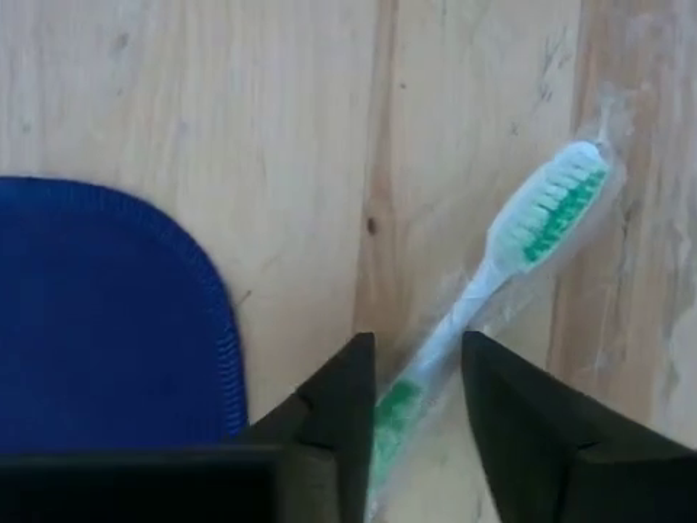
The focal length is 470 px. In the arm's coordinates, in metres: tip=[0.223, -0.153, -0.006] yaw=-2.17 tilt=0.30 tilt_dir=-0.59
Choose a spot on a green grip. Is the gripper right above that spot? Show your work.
Green grip: pixel (395, 413)
Spot straight below the gripper: (416, 347)
Offset right in the picture ≈ -0.005 m
Offset up in the picture ≈ -0.016 m
Picture right, in the arm's axes = (cos(yaw), sin(yaw)) = (cos(-2.17), sin(-2.17)) = (-0.564, -0.826)
Picture up, in the arm's axes = (-sin(yaw), cos(yaw)) = (0.826, -0.564)
Move = offset right · picture right + offset up · picture up = -0.005 · (-0.564, -0.826) + (-0.016) · (0.826, -0.564) = (-0.010, 0.013) m
New position = tip + move = (0.223, -0.153) + (-0.010, 0.013) = (0.213, -0.140) m
Distance to move = √((-0.010)² + 0.013²) = 0.016 m
Lined up (within 0.02 m)? 0.016 < 0.02, so yes
